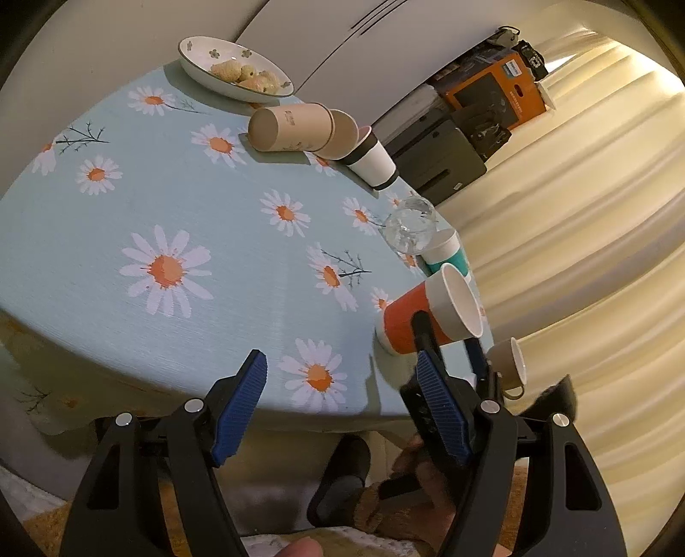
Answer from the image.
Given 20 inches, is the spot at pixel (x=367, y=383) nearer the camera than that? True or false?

true

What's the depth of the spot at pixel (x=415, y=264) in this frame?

404 millimeters

